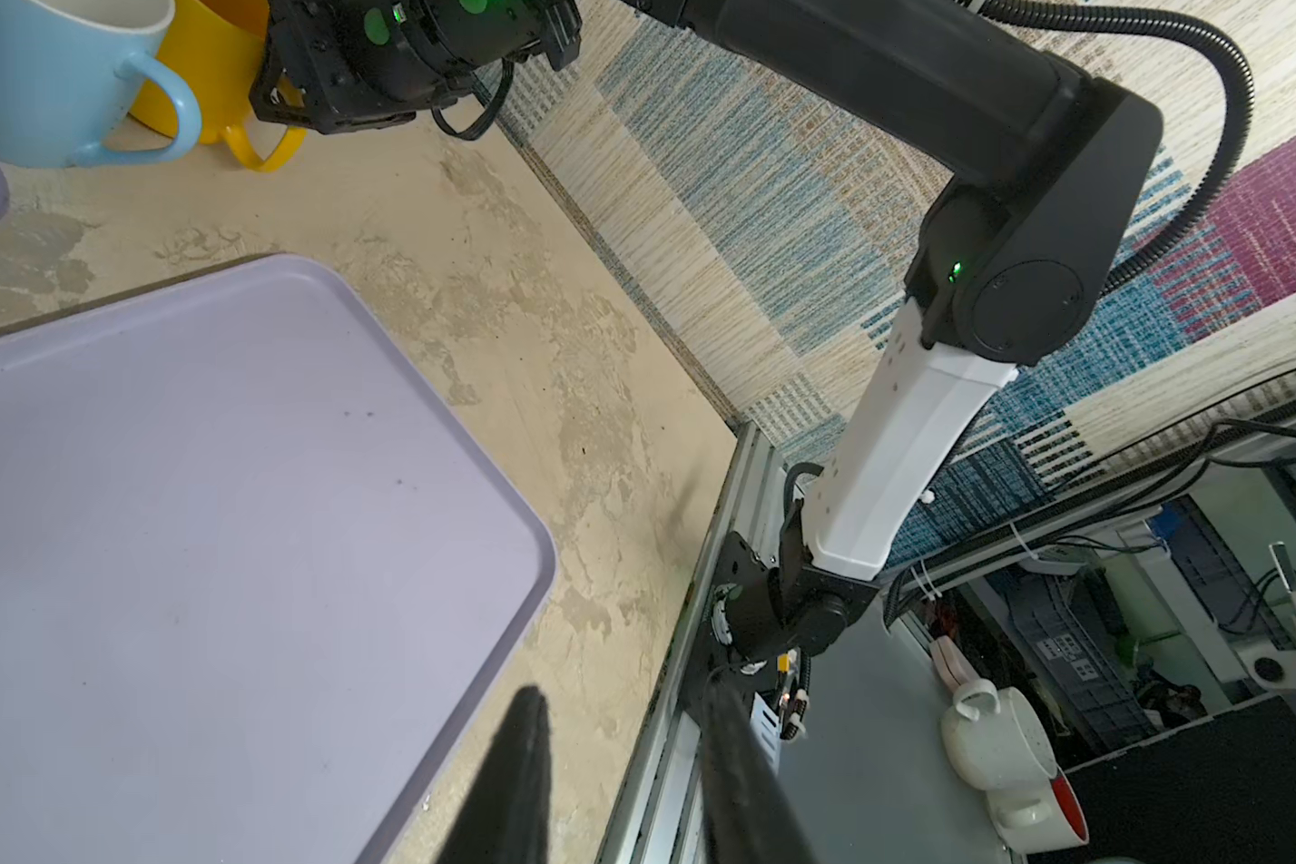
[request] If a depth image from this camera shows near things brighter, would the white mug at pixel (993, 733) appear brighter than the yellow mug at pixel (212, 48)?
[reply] No.
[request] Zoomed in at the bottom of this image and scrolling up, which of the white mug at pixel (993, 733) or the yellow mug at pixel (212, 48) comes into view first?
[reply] The white mug.
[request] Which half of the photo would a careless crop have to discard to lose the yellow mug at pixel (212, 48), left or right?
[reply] Left.
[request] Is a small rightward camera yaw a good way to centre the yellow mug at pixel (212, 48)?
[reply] No.
